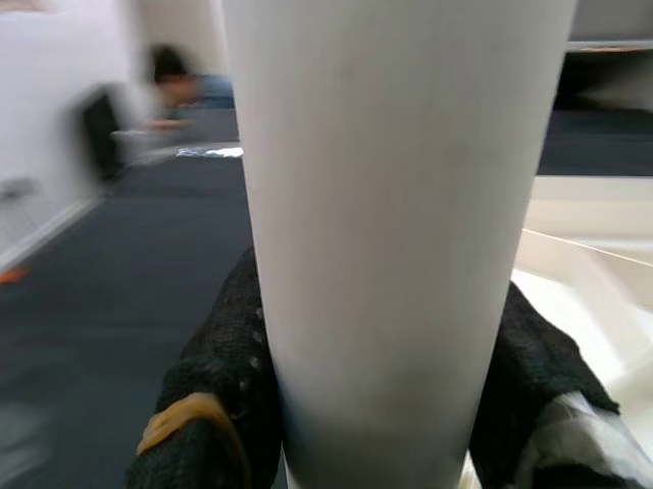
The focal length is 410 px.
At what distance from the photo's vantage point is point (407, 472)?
62 mm

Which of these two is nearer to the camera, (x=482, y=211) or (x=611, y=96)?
(x=482, y=211)

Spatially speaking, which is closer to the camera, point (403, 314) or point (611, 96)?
point (403, 314)

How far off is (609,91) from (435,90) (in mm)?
961

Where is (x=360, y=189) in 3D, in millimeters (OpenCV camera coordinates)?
(4, -6, 51)

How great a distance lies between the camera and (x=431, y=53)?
0.152 feet

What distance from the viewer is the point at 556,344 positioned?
6.1 centimetres

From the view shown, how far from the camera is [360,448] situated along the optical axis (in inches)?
2.37

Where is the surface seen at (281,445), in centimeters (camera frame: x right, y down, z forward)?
(-0.8, 3.4, 6.6)

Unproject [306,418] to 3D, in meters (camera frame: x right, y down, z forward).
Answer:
(-0.003, 0.027, 0.061)

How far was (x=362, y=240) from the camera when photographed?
5.1 cm

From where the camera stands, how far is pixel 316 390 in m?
0.058

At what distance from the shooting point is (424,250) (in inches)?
2.00

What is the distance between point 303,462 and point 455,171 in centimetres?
5.1

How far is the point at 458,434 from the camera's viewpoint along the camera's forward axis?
0.063 meters

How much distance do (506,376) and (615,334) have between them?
215mm

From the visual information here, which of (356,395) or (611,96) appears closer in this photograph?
(356,395)

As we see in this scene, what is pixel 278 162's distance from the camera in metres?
0.053

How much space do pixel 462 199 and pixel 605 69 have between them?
91.6 centimetres

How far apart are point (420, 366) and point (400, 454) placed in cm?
1.7

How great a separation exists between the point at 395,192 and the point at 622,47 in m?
0.907
